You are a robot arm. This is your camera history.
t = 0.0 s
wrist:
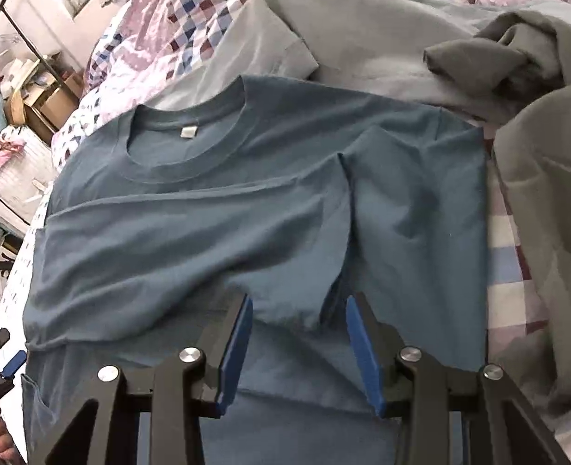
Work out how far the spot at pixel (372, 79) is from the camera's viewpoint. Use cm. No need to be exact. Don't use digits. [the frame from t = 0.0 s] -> Twenty-four centimetres
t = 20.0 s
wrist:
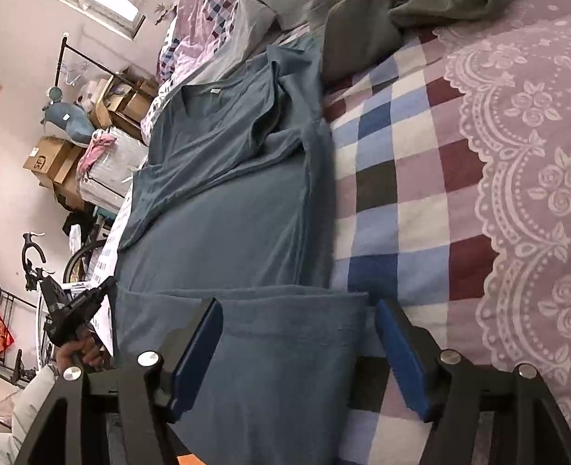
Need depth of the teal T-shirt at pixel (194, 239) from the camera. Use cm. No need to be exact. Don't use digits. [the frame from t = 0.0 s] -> Twenty-one centimetres
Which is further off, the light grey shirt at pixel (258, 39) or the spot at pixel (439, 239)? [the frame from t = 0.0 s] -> The light grey shirt at pixel (258, 39)
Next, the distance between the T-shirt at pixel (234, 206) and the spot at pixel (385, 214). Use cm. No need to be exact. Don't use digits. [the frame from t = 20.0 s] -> Thirteen centimetres
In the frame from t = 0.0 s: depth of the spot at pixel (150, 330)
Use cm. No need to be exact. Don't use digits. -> Nineteen centimetres
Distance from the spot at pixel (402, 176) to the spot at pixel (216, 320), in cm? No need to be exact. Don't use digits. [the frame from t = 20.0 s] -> Eleven centimetres
